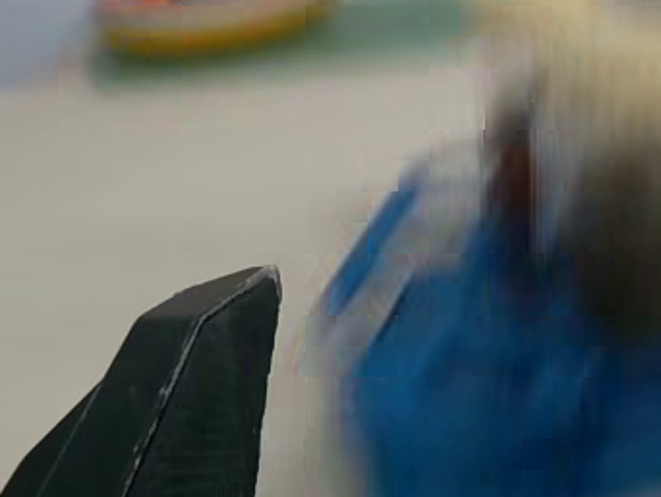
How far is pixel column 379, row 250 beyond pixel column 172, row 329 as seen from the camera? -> 16.0 centimetres
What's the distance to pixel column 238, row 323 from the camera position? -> 8.7 centimetres
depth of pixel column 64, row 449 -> 6.7 centimetres
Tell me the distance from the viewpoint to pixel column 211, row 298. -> 8.6 centimetres
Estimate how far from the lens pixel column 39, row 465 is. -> 6.7 centimetres
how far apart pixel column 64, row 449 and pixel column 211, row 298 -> 2.4 centimetres
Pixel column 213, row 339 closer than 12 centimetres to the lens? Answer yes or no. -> yes
